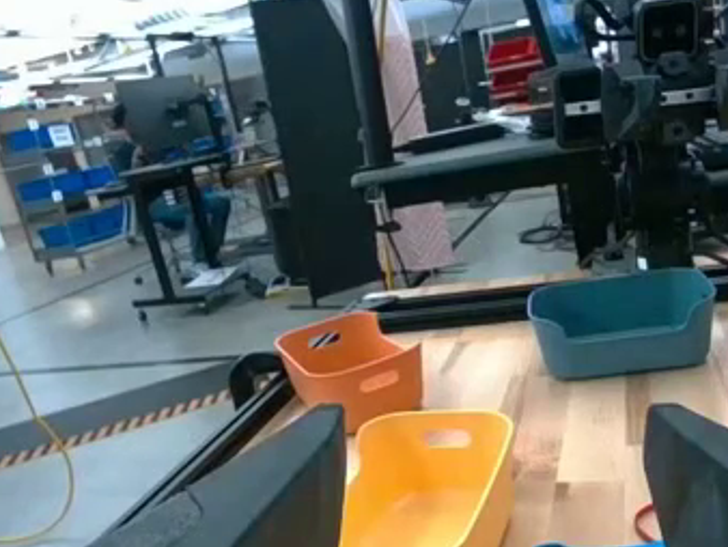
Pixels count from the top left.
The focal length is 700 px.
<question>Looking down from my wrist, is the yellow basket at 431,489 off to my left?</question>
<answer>yes</answer>
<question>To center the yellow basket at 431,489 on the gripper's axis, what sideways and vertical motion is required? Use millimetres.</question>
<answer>left 13, then down 212</answer>
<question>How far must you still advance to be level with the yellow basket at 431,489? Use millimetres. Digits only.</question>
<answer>294</answer>
